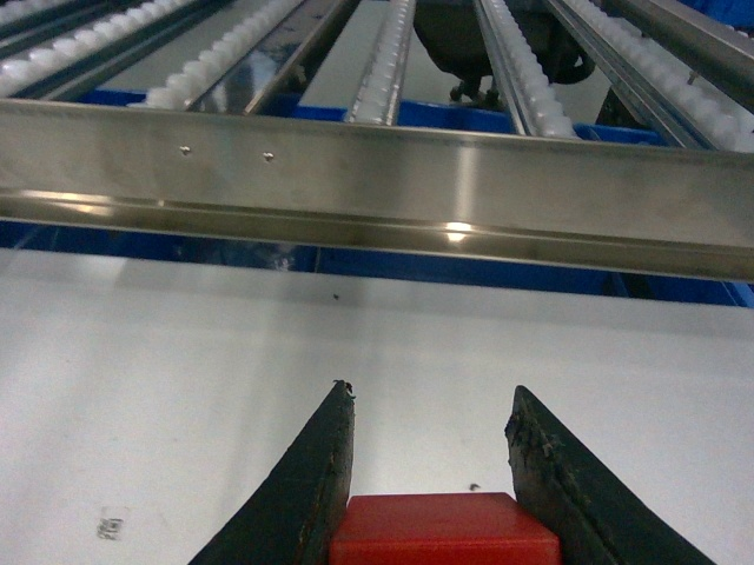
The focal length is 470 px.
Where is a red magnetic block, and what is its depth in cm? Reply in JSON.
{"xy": [480, 529], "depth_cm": 7.4}
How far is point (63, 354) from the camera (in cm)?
38.5
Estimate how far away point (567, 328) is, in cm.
41.3
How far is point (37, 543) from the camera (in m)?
0.30
